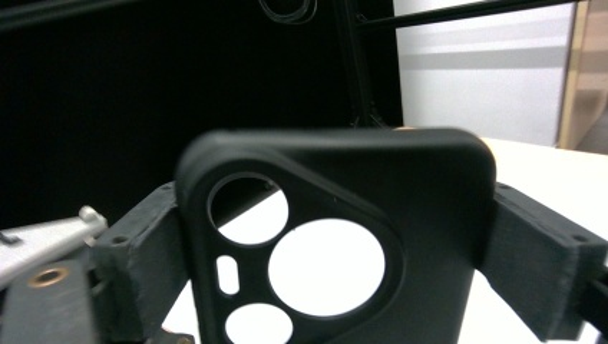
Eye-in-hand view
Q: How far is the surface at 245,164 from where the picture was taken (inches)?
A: 2.8 in
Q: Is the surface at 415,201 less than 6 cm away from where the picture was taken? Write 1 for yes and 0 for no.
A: 0
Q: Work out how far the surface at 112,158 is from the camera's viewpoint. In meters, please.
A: 1.029 m
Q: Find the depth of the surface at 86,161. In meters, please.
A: 0.988 m
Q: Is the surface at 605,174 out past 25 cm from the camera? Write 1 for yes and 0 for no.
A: 1
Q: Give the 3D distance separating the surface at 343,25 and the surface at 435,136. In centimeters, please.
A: 143.6 cm
